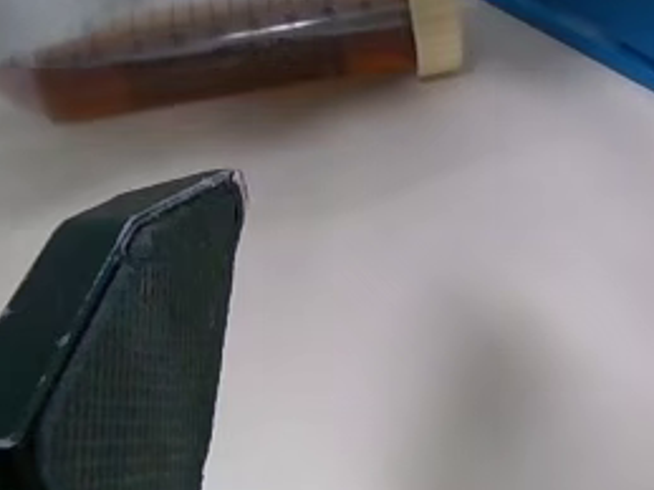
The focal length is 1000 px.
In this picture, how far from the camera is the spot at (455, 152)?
It's 9.1 inches away.
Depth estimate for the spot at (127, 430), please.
3.0 inches.
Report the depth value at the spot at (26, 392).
2.6 inches or so.
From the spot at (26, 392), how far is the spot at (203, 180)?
~1.4 inches
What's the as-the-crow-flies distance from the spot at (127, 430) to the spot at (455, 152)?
Estimated: 6.5 inches.
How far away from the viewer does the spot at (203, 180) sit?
Looks like 3.9 inches.
